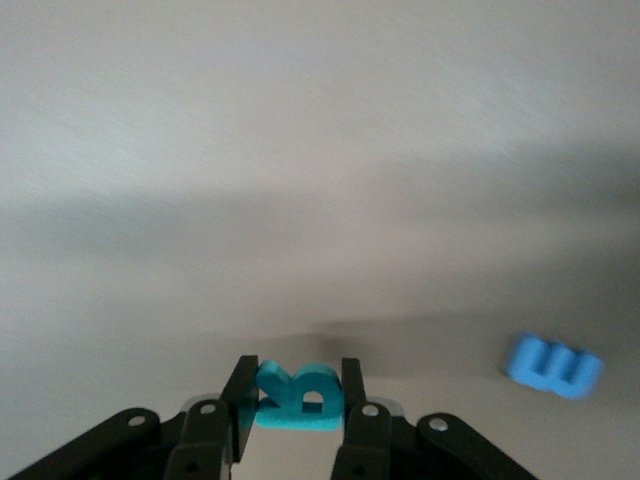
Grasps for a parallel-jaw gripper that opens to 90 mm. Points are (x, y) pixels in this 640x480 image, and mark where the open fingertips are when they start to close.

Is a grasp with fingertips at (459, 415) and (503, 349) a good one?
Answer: No

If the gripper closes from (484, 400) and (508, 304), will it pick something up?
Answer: No

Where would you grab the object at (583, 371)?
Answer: [[529, 403], [568, 322]]

